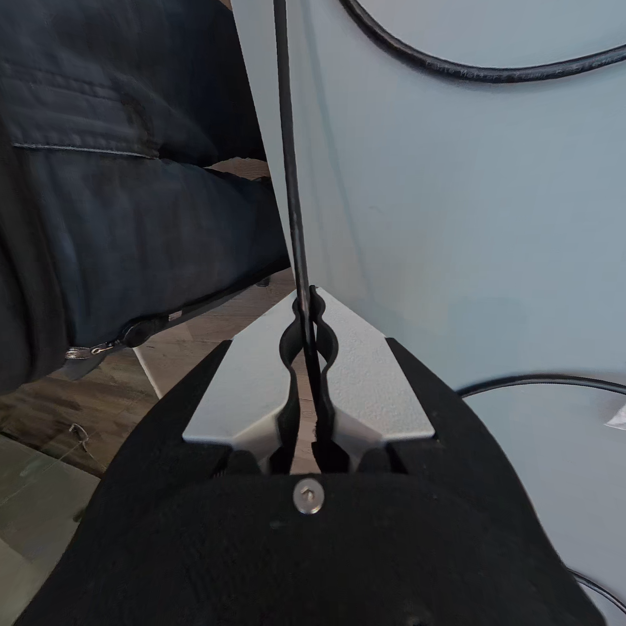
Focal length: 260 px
* **distance from camera to the point at (206,154):** 31.7 centimetres
* **viewer distance to the point at (128,527):** 4.9 centimetres
* **the point at (595,255) camera distance:** 15.1 centimetres
* **closer: the point at (69,480) or the point at (214,68):** the point at (214,68)
* **the point at (46,156) depth estimate:** 16.8 centimetres
